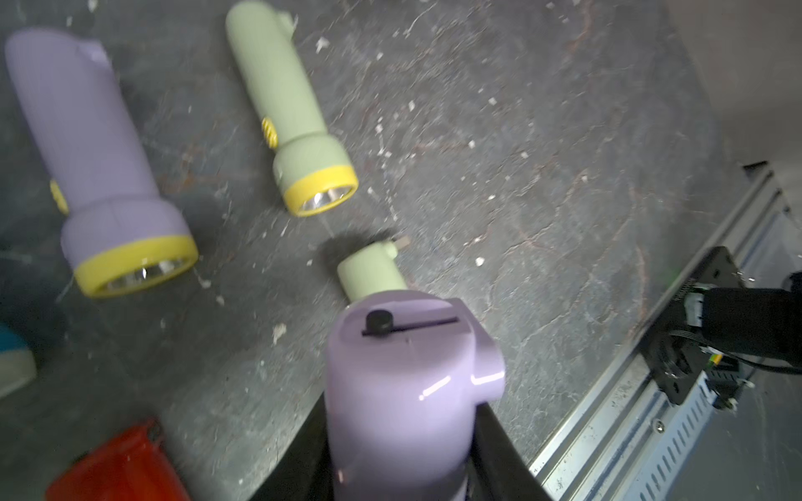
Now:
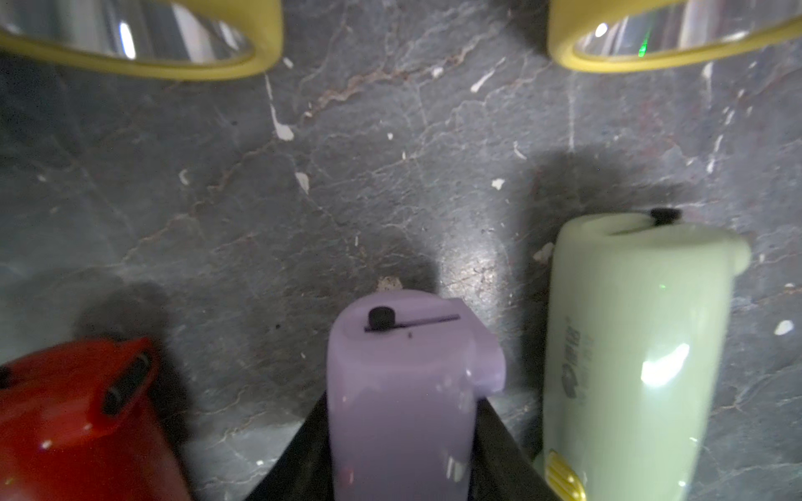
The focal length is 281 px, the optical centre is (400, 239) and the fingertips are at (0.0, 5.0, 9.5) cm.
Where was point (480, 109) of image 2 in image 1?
[288, 239]
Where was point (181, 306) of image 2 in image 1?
[171, 392]
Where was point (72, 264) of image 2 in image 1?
[106, 395]
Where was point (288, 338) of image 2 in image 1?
[235, 383]
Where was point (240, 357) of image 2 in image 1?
[211, 408]
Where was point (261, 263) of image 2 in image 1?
[210, 348]
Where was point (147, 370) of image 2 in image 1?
[159, 433]
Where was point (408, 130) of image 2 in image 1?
[261, 260]
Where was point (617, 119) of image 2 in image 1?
[346, 219]
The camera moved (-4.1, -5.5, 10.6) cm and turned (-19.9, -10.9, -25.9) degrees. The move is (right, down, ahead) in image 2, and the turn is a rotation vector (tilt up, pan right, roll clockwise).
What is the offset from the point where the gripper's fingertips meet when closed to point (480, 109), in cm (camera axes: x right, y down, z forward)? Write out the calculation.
In image 1: (288, 239)
Lens distortion: small
Corrected for the turn = (288, 239) rotated by (19.9, 10.9, 25.9) degrees = (372, 103)
Disparity in x = 372 − 480 = -108 px
Pixels from centre = 372 − 400 = -28 px
Depth = (focal length × move right − pixels from centre × move ahead) ÷ disparity = (281 × (-4.1) − (-28) × 10.6) ÷ (-108) = (-1152.1 − (-296.8)) ÷ (-108) = -855.3 ÷ (-108) = 7.9 cm
Right of the camera ≈ 2.3 cm
Down from the camera ≈ -3.4 cm
From the fingertips = (right, down, depth) − fingertips = (2.3, -3.4, 7.9) − (0.0, 5.0, 9.5) = (2.3, -8.4, -1.6) cm
Is that point where the fingertips would close? no
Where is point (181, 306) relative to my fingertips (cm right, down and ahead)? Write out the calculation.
In image 1: (171, 392)
Lens distortion: small, but non-square pixels can throw off triangulation
Depth by eye ≈ 8.4 cm
Right of the camera = (x − centre x) × depth ÷ focal length = (181 − 400) × 8.4 ÷ 281 = -6.5 cm
Down from the camera = (y − centre y) × depth ÷ focal length = (306 − 239) × 8.4 ÷ 281 = 2.0 cm
From the fingertips = (right, down, depth) − fingertips = (-6.5, 2.0, 8.4) − (0.0, 5.0, 9.5) = (-6.5, -3.0, -1.1) cm
Is that point where the fingertips would close? no
